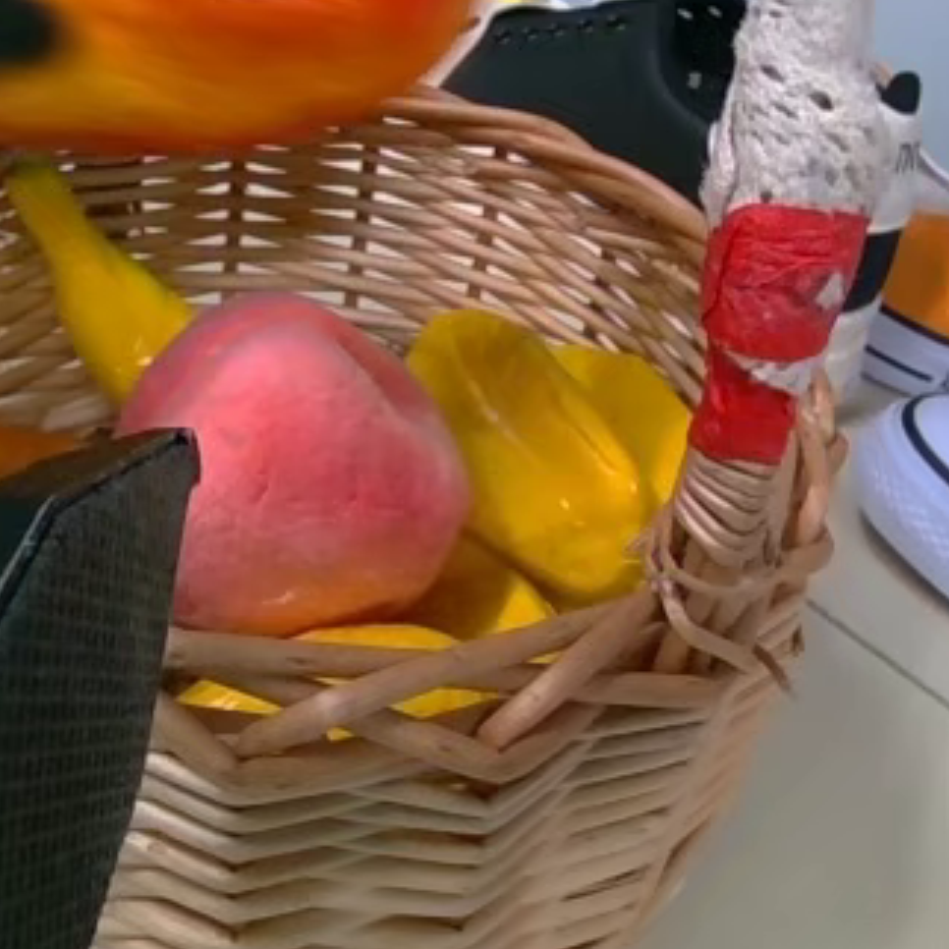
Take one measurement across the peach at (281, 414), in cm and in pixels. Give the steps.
Physical size ≈ 6.4 cm
Edge pixels: (245, 296), (344, 620)
Apparent size = sqrt((344 - 245)^2 + (620 - 296)^2) = 339 px
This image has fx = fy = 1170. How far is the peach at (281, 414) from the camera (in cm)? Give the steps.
Depth = focal length * physical size / apparent size = 1170 * 6.4 / 339 = 22.1 cm
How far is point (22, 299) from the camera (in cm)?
26.5
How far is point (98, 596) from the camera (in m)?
0.080
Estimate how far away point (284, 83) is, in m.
0.171
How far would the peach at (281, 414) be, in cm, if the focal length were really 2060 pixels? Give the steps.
Depth = focal length * physical size / apparent size = 2060 * 6.4 / 339 = 38.9 cm
